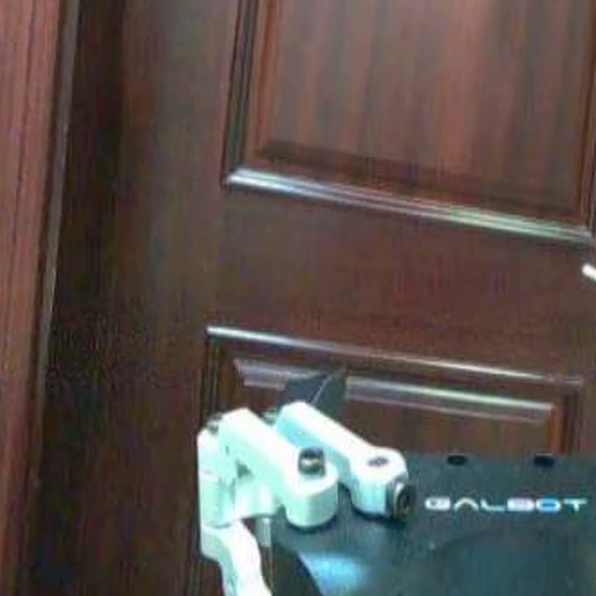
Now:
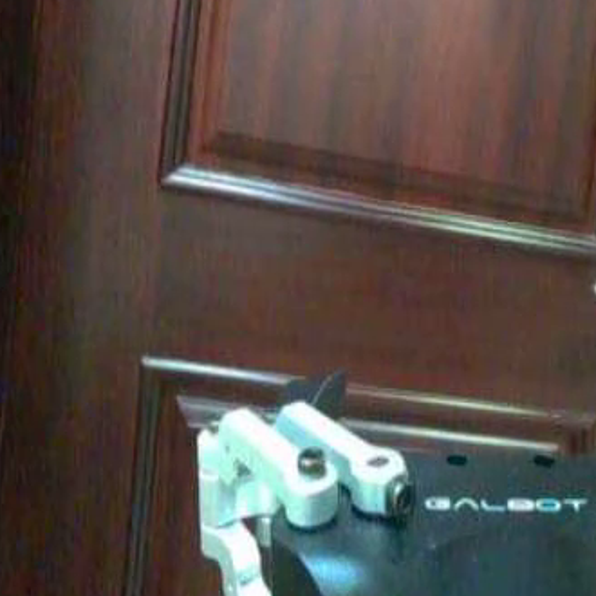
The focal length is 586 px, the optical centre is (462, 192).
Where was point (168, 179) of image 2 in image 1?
[228, 179]
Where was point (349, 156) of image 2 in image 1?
[377, 159]
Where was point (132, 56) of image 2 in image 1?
[199, 77]
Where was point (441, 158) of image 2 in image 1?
[454, 161]
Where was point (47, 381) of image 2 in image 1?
[130, 346]
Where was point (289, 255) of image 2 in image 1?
[328, 242]
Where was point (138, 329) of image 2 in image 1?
[203, 304]
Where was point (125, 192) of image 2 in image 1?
[193, 189]
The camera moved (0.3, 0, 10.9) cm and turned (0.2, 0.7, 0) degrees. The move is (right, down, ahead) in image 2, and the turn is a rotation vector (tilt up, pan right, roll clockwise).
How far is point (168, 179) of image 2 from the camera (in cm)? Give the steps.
Match in image 1: (228, 179)
Lens distortion: small
Corrected for the turn = (228, 179) rotated by (-0.2, -0.7, 0) degrees = (220, 181)
Disparity in x = 220 - 168 = 52 px
Pixels from centre = 220 - 462 = -242 px
Depth = (focal length · move right - pixels from centre · move ahead) / disparity = (586 · 0.3 - (-242) · 10.9) / 52 = (175.8 - (-2637.8)) / 52 = 2813.6 / 52 = 54.1 cm
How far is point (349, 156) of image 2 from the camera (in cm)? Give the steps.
Match in image 1: (377, 159)
Lens distortion: small, but non-square pixels can throw off triangulation
Depth by eye ≈ 56.1 cm
